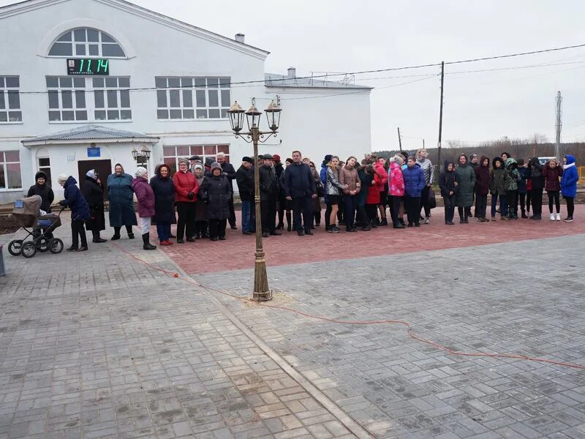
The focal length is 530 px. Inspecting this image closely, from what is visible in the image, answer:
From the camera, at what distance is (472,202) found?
1533cm

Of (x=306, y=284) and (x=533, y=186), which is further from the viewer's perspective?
(x=533, y=186)

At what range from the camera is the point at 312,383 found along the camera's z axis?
4617mm

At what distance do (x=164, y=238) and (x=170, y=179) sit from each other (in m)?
1.40

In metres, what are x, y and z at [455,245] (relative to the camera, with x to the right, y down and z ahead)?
(3.56, 0.56, 11.59)

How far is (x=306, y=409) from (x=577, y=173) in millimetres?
14258

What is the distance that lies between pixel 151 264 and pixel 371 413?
7099 millimetres

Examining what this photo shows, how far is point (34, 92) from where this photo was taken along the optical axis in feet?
99.6

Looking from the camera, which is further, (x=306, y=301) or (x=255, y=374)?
(x=306, y=301)

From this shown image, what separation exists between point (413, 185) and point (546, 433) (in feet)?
36.9

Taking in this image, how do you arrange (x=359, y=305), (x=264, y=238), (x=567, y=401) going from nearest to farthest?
(x=567, y=401) → (x=359, y=305) → (x=264, y=238)

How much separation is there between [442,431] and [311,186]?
10200 mm

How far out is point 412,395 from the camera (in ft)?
14.2

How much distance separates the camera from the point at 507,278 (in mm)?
8289

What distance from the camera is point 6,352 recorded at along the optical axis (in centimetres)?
560

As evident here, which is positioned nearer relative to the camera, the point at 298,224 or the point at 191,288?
the point at 191,288

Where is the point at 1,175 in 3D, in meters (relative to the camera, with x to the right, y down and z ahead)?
(-16.80, -2.51, 30.80)

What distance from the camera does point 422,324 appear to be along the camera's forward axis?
6113 millimetres

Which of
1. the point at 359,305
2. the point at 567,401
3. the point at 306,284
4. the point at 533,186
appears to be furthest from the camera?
the point at 533,186

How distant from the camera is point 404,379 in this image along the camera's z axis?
15.2ft

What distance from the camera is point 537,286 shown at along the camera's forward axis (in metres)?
7.71

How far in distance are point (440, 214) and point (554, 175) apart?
159 inches

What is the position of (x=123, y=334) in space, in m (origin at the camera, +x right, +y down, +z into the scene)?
(-1.92, 1.31, 6.08)
